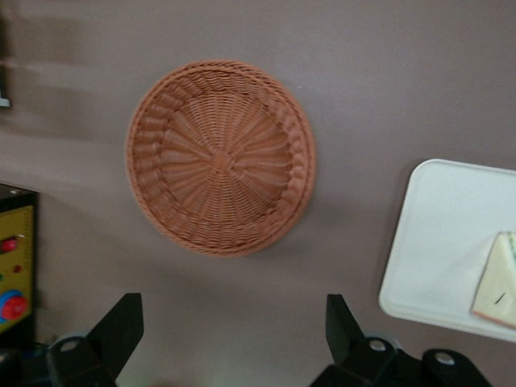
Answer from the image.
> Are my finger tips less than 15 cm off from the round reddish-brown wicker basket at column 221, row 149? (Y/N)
N
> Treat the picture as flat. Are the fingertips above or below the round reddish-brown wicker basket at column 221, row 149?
below
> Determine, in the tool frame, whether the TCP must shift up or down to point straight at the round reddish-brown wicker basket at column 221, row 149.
up
